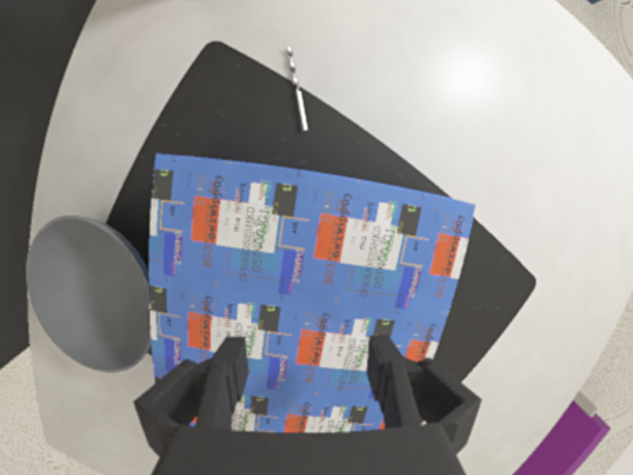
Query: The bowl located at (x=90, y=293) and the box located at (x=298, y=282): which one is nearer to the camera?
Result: box
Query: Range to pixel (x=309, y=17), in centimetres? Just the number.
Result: 24.0
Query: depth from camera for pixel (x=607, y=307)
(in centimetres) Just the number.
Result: 32.3
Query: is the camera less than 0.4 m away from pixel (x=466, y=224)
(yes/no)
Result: Yes
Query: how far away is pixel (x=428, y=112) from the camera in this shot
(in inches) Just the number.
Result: 10.4
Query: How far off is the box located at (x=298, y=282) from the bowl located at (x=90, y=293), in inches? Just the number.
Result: 9.5
